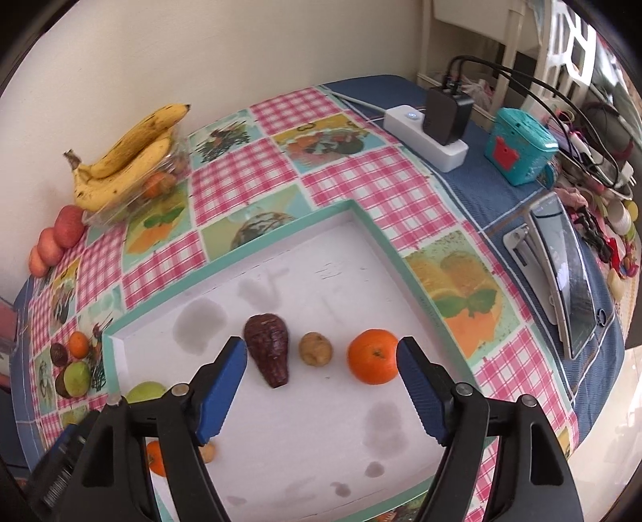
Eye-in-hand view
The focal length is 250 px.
Operator: How far off is point (284, 263) from whoever took this picture? Use cm.
Robot: Measured from the camera, point (284, 263) is 20.9 cm away.
Operator: Can the camera see the tray right now? Reply YES or NO.
Robot: YES
